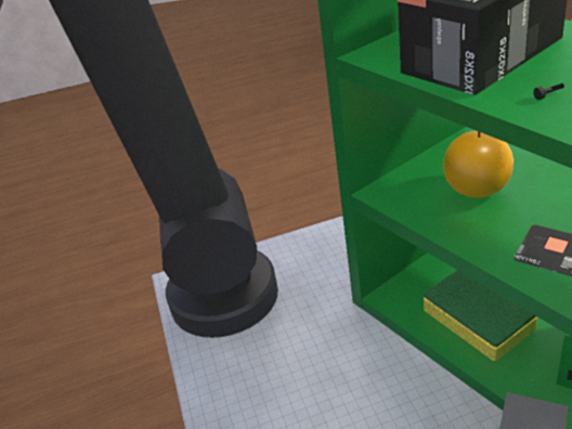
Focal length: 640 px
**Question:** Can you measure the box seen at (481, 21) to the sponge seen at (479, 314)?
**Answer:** 32.5 cm

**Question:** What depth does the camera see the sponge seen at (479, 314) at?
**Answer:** 65.1 cm

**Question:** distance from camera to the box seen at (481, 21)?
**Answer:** 44.1 cm

